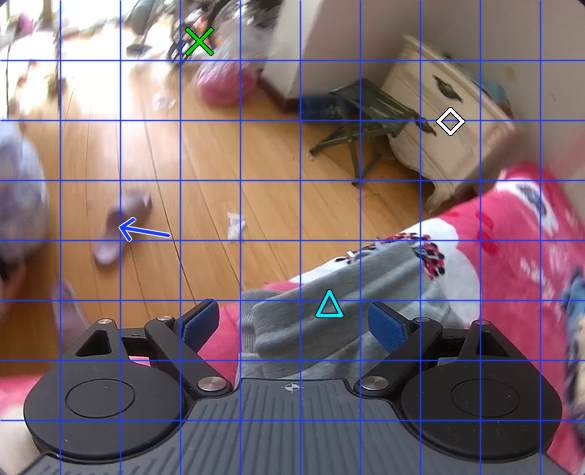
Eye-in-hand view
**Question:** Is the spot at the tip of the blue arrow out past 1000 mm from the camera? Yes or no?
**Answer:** No

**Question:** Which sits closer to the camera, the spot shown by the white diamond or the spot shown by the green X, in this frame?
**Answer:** The closer one is the spot shown by the white diamond.

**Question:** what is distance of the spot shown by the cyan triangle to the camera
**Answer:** The camera is 162 mm from the spot shown by the cyan triangle.

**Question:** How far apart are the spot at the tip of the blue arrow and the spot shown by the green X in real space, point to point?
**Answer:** Around 1064 mm, point to point.

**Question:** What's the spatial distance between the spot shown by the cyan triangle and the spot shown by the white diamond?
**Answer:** Straight line: 964 mm.

